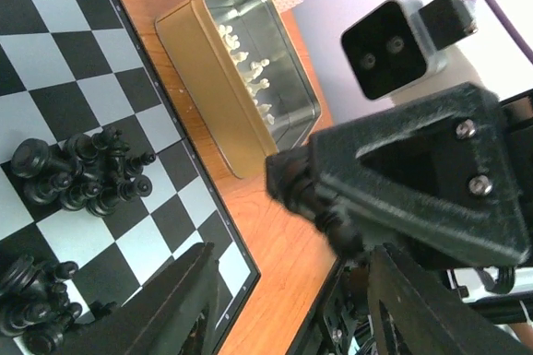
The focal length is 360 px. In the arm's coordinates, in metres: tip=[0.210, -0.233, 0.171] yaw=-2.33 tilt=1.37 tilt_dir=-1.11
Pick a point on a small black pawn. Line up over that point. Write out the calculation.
Small black pawn: pixel (41, 191)
Going straight down, the gripper lands at: (294, 266)
Gap right in the image ≈ -0.018 m
Gap up in the image ≈ 0.058 m
Image right, in the arm's axes = (cos(yaw), sin(yaw)) = (cos(-2.33), sin(-2.33)) = (-0.688, -0.725)
Image up, in the arm's axes = (-sin(yaw), cos(yaw)) = (0.725, -0.688)
Move = gap right × image right + gap up × image up = -0.018 × (-0.688, -0.725) + 0.058 × (0.725, -0.688) = (0.054, -0.027) m
Goal = tip + move = (0.210, -0.233) + (0.054, -0.027) = (0.264, -0.260) m
Distance to move = √(0.054² + (-0.027)²) = 0.060 m
Lined up before moving (within 0.02 m)? 0.060 ≥ 0.02, so no
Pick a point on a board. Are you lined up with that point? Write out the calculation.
Board: pixel (76, 71)
Going straight down, the gripper lands at: (294, 266)
Gap right in the image ≈ -0.032 m
Gap up in the image ≈ 0.140 m
Image right, in the arm's axes = (cos(yaw), sin(yaw)) = (cos(-2.33), sin(-2.33)) = (-0.688, -0.725)
Image up, in the arm's axes = (-sin(yaw), cos(yaw)) = (0.725, -0.688)
Move = gap right × image right + gap up × image up = -0.032 × (-0.688, -0.725) + 0.140 × (0.725, -0.688) = (0.124, -0.073) m
Goal = tip + move = (0.210, -0.233) + (0.124, -0.073) = (0.334, -0.306) m
Distance to move = √(0.124² + (-0.073)²) = 0.144 m
Lined up (within 0.02 m)? 0.144 ≥ 0.02, so no
